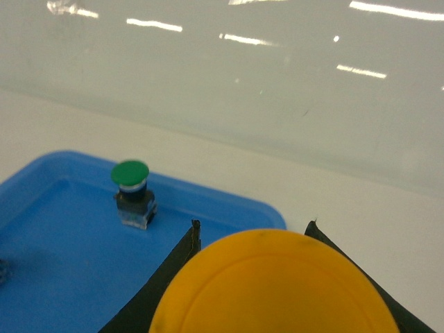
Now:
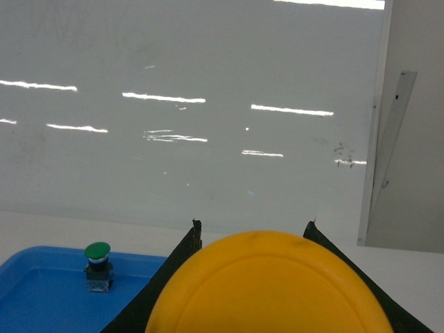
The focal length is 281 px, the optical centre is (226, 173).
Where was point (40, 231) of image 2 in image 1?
[81, 131]
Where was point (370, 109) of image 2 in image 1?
out of view
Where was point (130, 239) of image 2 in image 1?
[185, 157]
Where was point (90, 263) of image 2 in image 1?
[121, 191]
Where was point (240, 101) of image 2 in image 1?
out of view
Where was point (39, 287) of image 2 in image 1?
[66, 205]
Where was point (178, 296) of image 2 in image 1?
on the gripper
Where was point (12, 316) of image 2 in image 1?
[30, 238]
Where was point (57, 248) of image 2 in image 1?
[89, 158]
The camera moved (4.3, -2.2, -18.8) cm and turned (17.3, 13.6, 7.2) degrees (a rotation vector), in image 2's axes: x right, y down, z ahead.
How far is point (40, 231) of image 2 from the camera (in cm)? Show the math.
In image 1: (81, 131)
Lens distortion: small
Corrected for the turn = (81, 131) rotated by (-17.3, -13.6, -7.2) degrees = (-19, 244)
Shift in x = -19 - 40 = -59 px
Pixels from centre = -19 - 226 = -245 px
Depth = (focal length * move right - pixels from centre * move ahead) / shift = (281 * 4.3 - (-245) * (-18.8)) / (-59) = (1208.3 - 4606) / (-59) = -3397.7 / (-59) = 57.6 cm
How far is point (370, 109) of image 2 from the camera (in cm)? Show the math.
In image 1: out of view, so can't triangulate
Estimated depth ≈ 64.8 cm
